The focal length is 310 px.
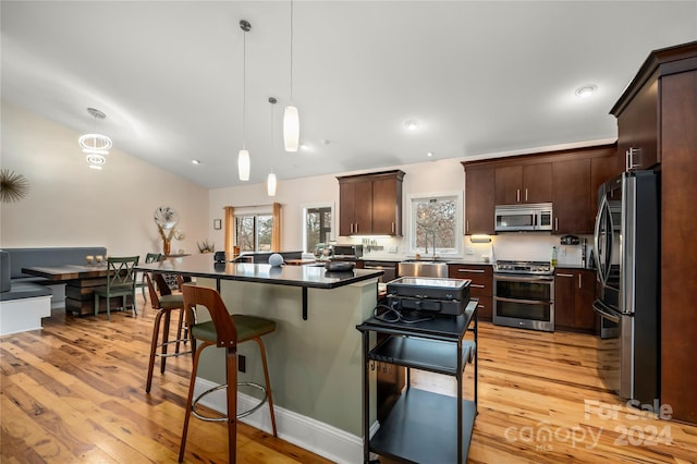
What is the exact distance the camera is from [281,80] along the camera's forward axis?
12.3 ft

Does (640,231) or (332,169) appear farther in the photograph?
(332,169)

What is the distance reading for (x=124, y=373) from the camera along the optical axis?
2.84m

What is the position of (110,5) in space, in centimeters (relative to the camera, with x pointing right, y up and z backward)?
(-234, 223, -305)

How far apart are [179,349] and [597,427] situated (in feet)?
12.2

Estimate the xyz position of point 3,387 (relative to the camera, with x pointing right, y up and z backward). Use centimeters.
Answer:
(-284, -128, -255)

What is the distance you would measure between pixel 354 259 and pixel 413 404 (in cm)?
353

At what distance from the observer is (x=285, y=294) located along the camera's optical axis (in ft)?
6.57

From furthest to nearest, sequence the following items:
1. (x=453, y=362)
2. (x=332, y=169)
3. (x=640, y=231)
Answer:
(x=332, y=169) > (x=640, y=231) > (x=453, y=362)

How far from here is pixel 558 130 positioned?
4.08m

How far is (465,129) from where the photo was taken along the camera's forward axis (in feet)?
14.1

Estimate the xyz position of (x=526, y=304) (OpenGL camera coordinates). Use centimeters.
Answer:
(235, -96, -409)

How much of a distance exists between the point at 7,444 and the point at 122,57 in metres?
3.96

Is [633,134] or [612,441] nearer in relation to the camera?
[612,441]

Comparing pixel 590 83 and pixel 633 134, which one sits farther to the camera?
pixel 590 83

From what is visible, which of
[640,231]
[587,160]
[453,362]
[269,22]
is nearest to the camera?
[453,362]

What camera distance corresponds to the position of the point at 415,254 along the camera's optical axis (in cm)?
545

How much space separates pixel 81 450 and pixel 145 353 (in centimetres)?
161

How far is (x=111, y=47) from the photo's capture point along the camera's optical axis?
3629 millimetres

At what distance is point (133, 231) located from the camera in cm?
683

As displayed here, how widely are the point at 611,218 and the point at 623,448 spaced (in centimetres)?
162

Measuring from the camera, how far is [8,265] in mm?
4066

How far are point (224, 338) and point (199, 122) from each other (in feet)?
14.8
